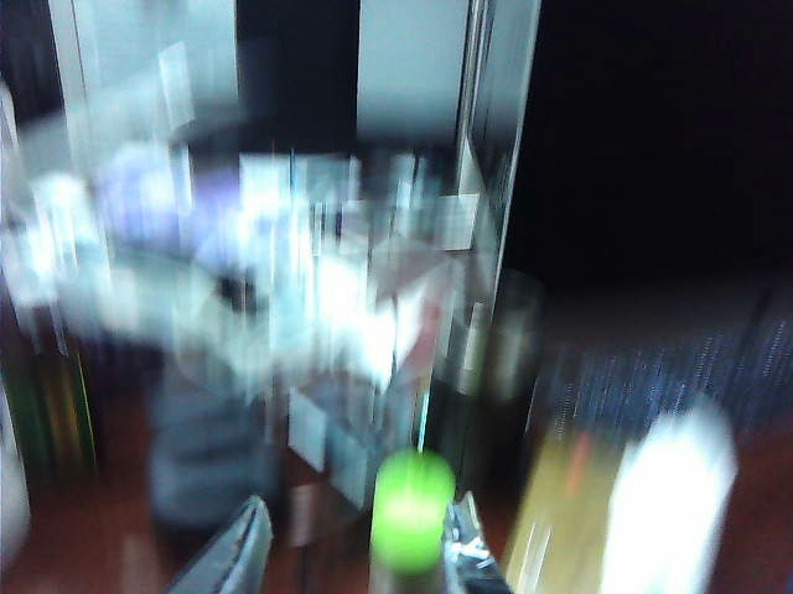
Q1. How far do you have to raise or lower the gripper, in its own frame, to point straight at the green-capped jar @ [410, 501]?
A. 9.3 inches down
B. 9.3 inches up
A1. A. 9.3 inches down

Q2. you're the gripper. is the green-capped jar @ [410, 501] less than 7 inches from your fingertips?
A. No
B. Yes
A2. A. No

